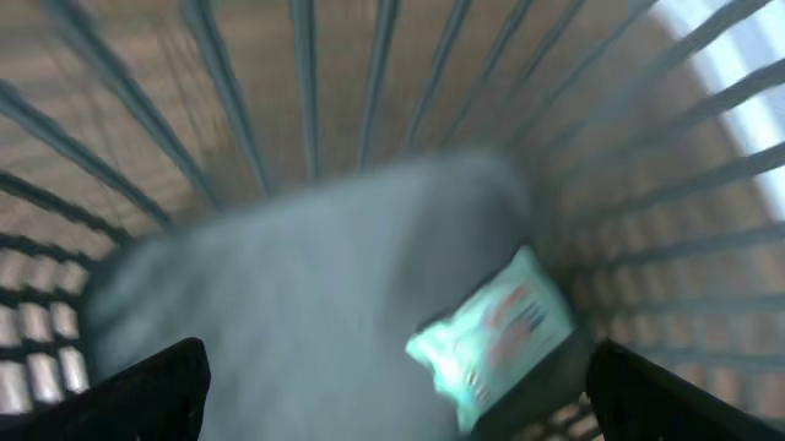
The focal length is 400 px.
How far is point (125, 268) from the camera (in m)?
0.283
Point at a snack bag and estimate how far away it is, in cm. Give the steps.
Position in the image: (481, 348)
Edges: (435, 387), (557, 289)
Size in pixels = √((557 - 435)² + (387 - 289)²) = 156 px
Real size ≈ 12.5 cm
Depth = focal length · real size / size in pixels = 400 · 12.5 / 156 = 32.1 cm
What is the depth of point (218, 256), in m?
0.299
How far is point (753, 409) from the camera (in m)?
0.225
